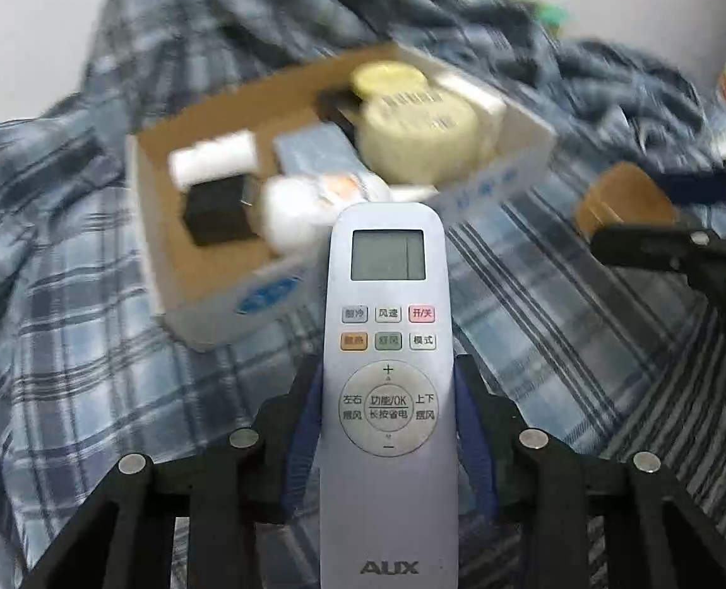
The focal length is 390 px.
the spot at pixel (550, 276) observed depth - 193 mm
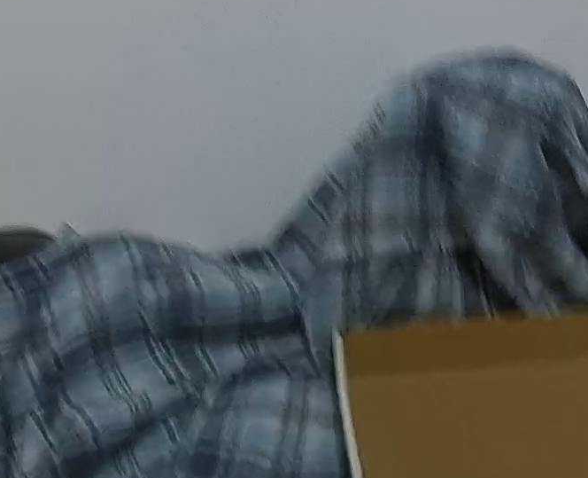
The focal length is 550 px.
the spot at pixel (402, 250) observed depth - 368 mm
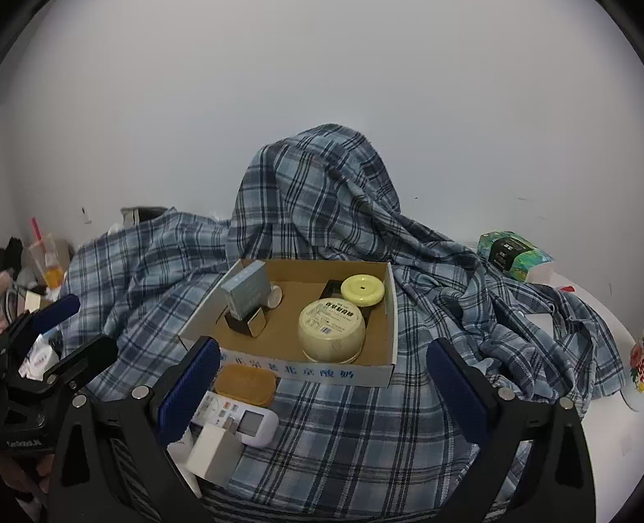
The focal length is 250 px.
the spot at pixel (255, 296) observed depth - 305 mm
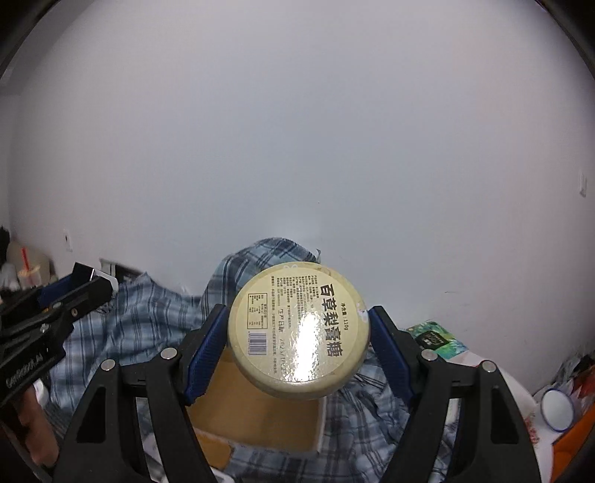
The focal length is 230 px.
the spot at pixel (386, 236) observed depth - 463 mm
